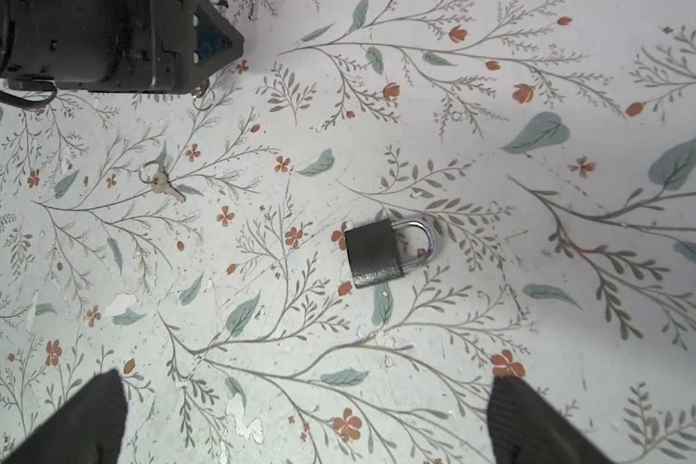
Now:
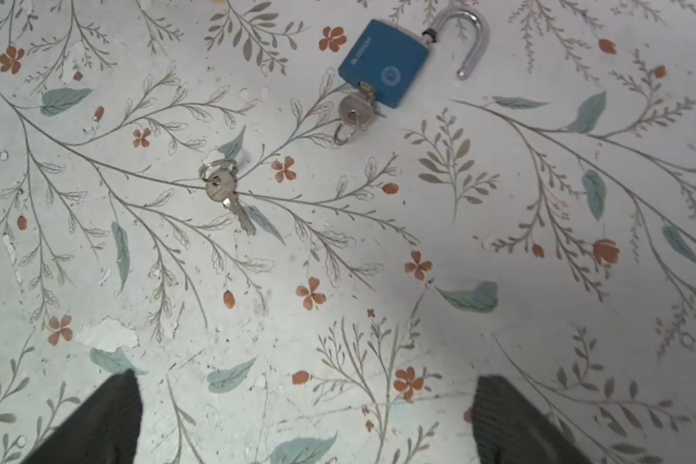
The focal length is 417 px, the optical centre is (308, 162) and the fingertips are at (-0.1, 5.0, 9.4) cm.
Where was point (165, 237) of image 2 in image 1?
[137, 230]
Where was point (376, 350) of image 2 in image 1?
[270, 228]
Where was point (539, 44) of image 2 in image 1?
out of view
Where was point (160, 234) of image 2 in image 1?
[134, 230]
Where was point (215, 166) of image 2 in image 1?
[153, 172]
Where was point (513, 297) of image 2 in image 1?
[343, 150]
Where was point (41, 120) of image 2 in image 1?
[56, 203]
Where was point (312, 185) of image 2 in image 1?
[210, 152]
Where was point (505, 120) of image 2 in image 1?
[311, 48]
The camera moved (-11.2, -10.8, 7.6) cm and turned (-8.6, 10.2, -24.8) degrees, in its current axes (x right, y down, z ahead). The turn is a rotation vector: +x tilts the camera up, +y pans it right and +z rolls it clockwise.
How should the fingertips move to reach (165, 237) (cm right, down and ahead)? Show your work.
Same point in image 1: (137, 230)
Lens distortion: small
Corrected for the turn = (137, 230) rotated by (8.6, -10.2, 24.8) degrees = (44, 70)
Parallax in y = 70 - 237 = -167 px
Pixels from centre = 70 - 162 = -92 px
Depth = (focal length * move down - pixels from centre * move ahead) / parallax = (417 * (-10.8) - (-92) * 7.6) / (-167) = (-4503.6 - (-699.2)) / (-167) = -3804.4 / (-167) = 22.8 cm
Right of the camera ≈ -7.9 cm
Down from the camera ≈ 3.8 cm
From the fingertips = (right, down, depth) - fingertips = (-7.9, 3.8, 22.8) - (-0.1, 5.0, 9.4) = (-7.8, -1.2, 13.4) cm
Is that point where the fingertips would close? no
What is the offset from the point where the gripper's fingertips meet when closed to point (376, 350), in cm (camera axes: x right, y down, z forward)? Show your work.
Same point in image 1: (270, 228)
Lens distortion: small
Corrected for the turn = (270, 228) rotated by (8.6, -10.2, 24.8) degrees = (184, 129)
Parallax in y = 129 - 350 = -221 px
Pixels from centre = 129 - 162 = -33 px
Depth = (focal length * move down - pixels from centre * move ahead) / parallax = (417 * (-10.8) - (-33) * 7.6) / (-221) = (-4503.6 - (-250.8)) / (-221) = -4252.8 / (-221) = 19.2 cm
Right of the camera ≈ 3.1 cm
Down from the camera ≈ 8.1 cm
From the fingertips = (right, down, depth) - fingertips = (3.1, 8.1, 19.2) - (-0.1, 5.0, 9.4) = (3.2, 3.1, 9.8) cm
Is that point where the fingertips would close? no
